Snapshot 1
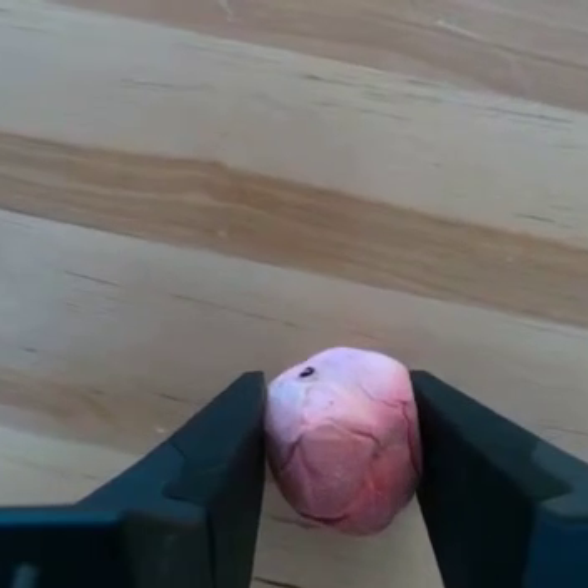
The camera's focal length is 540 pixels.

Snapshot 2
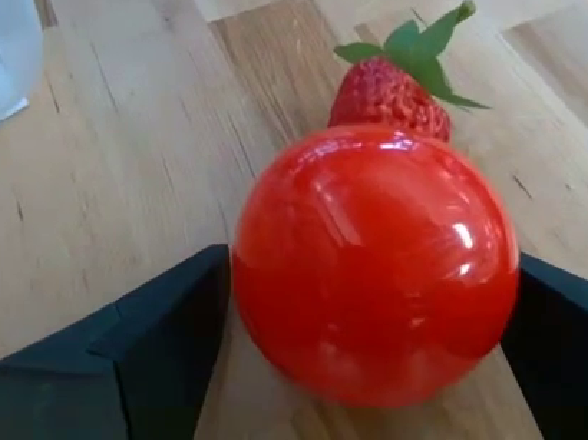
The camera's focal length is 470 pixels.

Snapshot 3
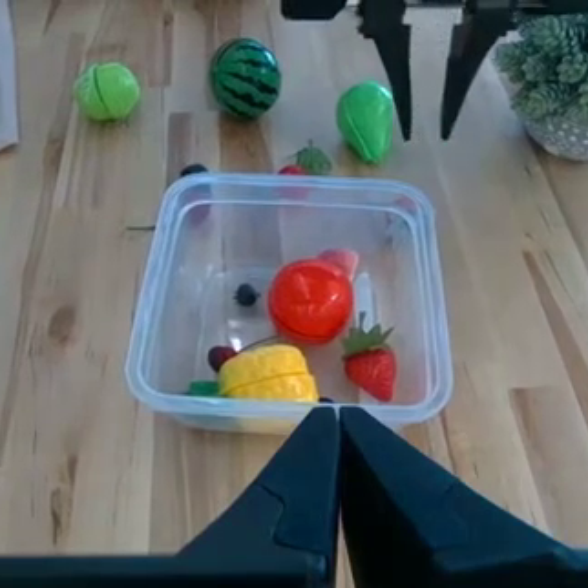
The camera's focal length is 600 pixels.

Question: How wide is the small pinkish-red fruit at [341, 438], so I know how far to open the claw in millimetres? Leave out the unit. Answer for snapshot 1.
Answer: 25

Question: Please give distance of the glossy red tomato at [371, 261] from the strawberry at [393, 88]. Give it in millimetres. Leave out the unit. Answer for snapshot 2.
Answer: 50

